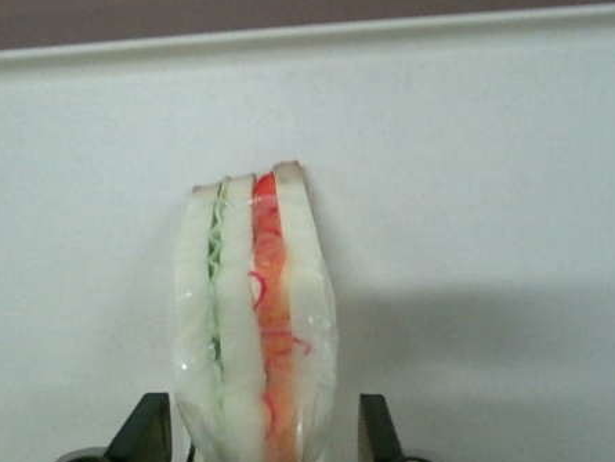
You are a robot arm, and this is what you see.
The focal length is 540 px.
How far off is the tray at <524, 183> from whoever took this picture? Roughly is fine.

~22 cm

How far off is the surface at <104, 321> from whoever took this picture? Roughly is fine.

~23 cm

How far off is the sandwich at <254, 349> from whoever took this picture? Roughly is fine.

~16 cm

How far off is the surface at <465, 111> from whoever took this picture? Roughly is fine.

~22 cm

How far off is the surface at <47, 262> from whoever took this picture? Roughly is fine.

~23 cm

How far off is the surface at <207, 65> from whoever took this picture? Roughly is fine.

~22 cm

